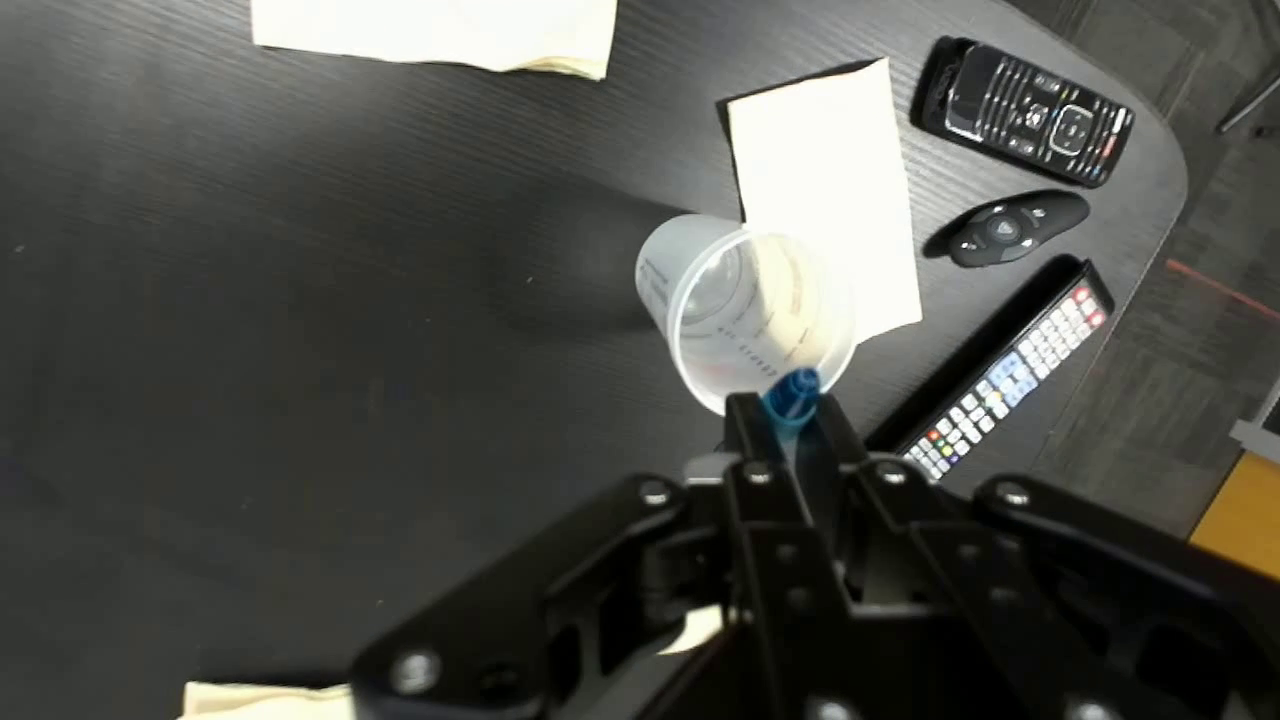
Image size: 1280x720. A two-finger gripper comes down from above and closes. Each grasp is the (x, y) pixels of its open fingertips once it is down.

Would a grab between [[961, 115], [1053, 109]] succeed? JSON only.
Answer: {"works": false, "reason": "too_narrow"}

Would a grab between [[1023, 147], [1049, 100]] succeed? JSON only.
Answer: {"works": false, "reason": "too_narrow"}

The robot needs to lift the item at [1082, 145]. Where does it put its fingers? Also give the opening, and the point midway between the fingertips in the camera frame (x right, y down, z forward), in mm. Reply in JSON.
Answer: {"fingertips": [[995, 177], [1036, 48]], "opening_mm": 75, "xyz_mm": [224, -150, 445]}

